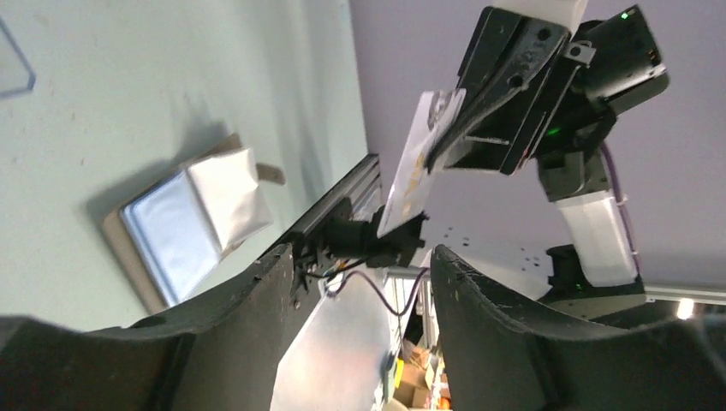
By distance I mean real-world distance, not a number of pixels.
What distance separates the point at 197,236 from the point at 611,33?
0.369m

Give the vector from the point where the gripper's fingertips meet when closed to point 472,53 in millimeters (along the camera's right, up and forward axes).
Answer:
(73, 122, 98)

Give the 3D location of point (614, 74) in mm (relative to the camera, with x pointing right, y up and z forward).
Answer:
(190, 100, 278)

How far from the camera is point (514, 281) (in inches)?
18.58

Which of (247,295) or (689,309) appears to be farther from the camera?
(689,309)

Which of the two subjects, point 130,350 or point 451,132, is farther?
point 451,132

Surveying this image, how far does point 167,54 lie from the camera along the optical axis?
0.298m

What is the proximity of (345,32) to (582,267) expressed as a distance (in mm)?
538

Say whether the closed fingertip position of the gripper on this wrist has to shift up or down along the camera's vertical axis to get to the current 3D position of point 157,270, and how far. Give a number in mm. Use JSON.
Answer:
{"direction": "down", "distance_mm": 30}

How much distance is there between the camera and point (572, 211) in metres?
0.386

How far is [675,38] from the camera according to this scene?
581 millimetres

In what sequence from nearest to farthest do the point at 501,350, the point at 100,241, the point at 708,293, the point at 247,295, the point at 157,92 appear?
the point at 501,350, the point at 247,295, the point at 100,241, the point at 157,92, the point at 708,293

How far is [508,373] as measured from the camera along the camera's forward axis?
0.067 metres

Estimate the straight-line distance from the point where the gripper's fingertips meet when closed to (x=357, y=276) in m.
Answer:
0.592

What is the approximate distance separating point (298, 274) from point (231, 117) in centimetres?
22.0

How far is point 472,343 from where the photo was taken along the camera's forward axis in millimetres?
89

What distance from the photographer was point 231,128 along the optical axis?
1.228 feet

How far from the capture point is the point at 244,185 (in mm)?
356

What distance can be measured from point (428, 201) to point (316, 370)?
452 millimetres

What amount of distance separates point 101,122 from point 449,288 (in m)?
0.260

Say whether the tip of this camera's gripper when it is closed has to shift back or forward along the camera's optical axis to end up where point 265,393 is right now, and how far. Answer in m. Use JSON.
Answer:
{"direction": "back", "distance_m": 0.045}

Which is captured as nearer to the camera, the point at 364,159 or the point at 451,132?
the point at 451,132

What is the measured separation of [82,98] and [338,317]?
504 mm

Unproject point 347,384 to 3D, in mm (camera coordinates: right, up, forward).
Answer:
(-35, -332, 681)

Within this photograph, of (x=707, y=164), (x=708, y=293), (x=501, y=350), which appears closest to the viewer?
(x=501, y=350)

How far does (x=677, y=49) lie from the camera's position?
58.6 centimetres

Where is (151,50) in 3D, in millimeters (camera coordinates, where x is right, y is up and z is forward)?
(-167, 121, 284)
